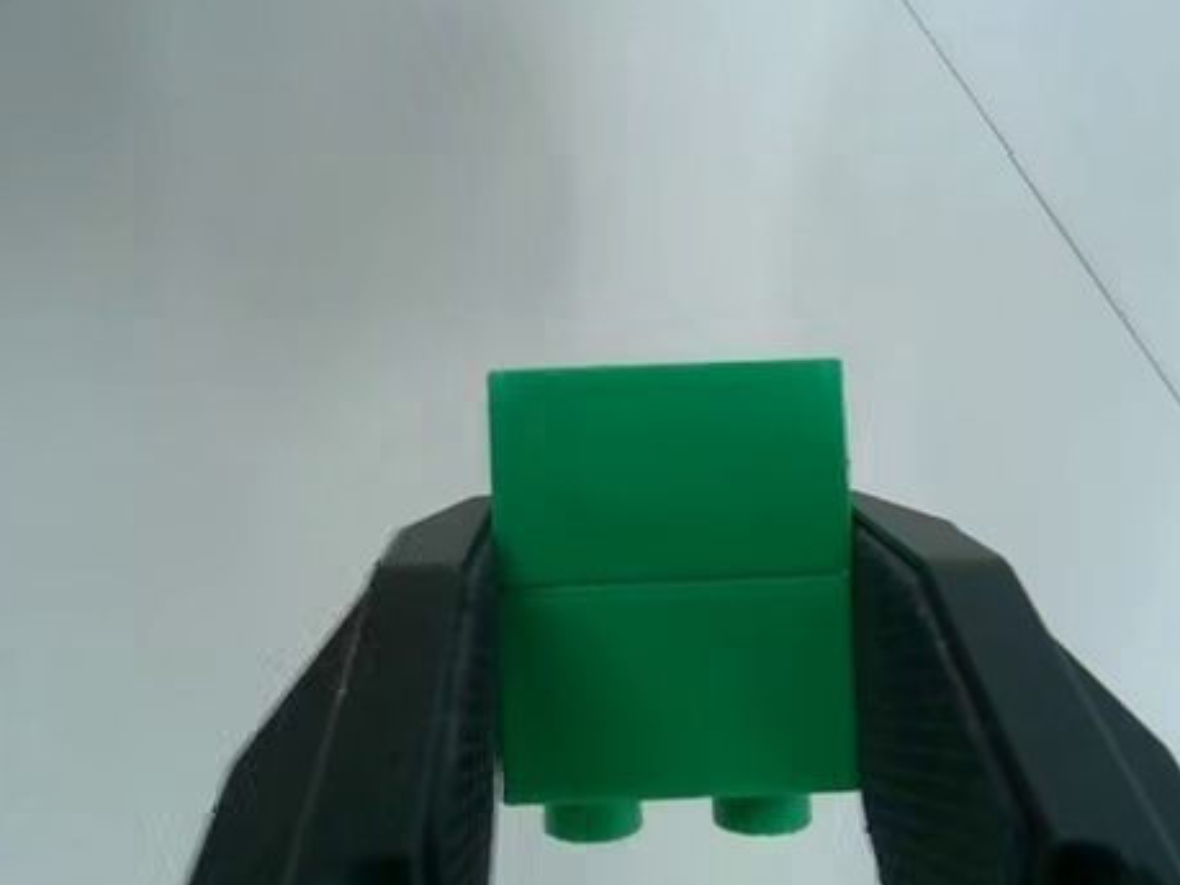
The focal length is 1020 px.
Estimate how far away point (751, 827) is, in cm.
9.0
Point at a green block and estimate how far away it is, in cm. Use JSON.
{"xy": [636, 474], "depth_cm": 8.6}
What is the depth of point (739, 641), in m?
0.085
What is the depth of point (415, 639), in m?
0.068
